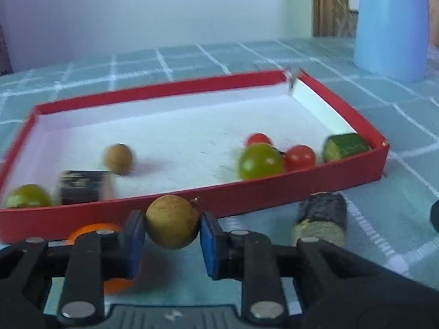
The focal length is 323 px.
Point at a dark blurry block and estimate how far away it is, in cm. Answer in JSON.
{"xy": [84, 186], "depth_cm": 20.4}
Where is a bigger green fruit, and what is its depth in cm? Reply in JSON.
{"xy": [260, 162], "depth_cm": 22.5}
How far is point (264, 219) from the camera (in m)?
0.21
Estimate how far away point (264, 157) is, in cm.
22.7
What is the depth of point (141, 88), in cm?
35.6
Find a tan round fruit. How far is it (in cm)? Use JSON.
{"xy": [172, 222], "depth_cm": 14.3}
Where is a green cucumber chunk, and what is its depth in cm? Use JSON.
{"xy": [345, 146], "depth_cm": 22.9}
